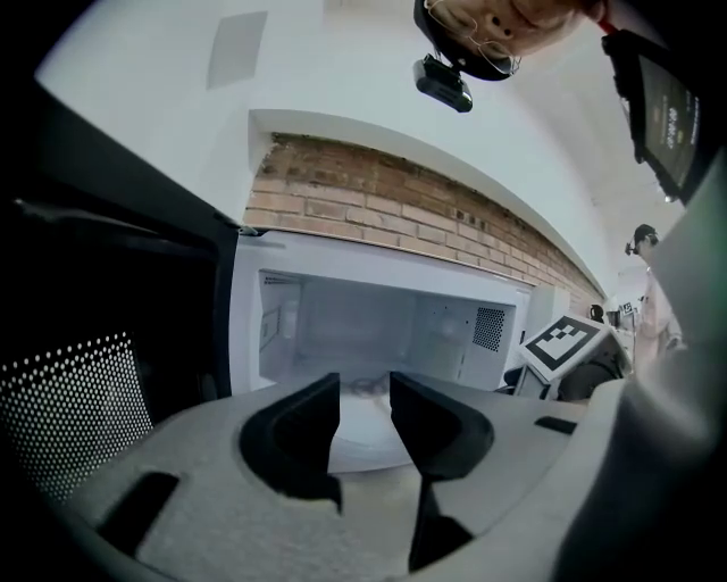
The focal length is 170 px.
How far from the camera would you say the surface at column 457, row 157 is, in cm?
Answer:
41.6
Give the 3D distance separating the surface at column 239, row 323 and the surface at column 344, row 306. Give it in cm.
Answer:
29.8
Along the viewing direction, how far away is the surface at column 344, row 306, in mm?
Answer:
400
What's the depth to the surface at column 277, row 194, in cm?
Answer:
44.2
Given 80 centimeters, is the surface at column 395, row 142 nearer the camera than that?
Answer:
Yes.
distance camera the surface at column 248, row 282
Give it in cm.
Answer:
11.0
